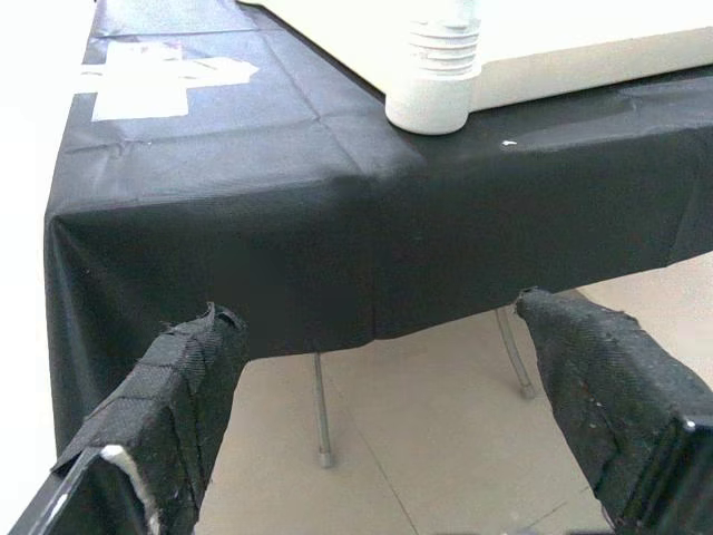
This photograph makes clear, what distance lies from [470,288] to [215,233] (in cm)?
19.1

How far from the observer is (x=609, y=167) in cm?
32.2

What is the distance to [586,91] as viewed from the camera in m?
0.371

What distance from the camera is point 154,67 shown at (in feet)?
1.216

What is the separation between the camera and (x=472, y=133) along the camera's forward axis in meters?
0.310

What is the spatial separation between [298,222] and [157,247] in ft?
0.262

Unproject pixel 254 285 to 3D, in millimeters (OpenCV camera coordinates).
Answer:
(-63, 11, 284)

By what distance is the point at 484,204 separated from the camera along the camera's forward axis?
304 millimetres

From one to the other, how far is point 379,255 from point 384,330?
70 mm

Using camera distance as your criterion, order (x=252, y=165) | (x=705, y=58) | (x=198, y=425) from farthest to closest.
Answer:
(x=705, y=58), (x=252, y=165), (x=198, y=425)

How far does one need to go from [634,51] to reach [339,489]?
77.5cm

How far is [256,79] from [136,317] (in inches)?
8.36

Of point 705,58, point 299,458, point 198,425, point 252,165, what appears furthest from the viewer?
point 299,458

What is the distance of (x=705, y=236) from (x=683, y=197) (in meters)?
0.066

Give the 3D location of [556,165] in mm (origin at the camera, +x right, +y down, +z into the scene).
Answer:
(139, -71, 307)

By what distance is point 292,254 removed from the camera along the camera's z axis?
0.280 meters

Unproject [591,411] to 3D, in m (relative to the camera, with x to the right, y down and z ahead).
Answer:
(0.040, 0.024, 0.075)

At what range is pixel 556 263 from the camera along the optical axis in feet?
1.172

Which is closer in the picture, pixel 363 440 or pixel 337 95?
pixel 337 95

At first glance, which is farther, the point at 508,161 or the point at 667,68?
the point at 667,68

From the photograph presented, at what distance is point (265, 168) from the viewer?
10.69 inches

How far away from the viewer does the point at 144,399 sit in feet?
0.217

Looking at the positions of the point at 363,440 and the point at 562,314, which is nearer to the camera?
the point at 562,314
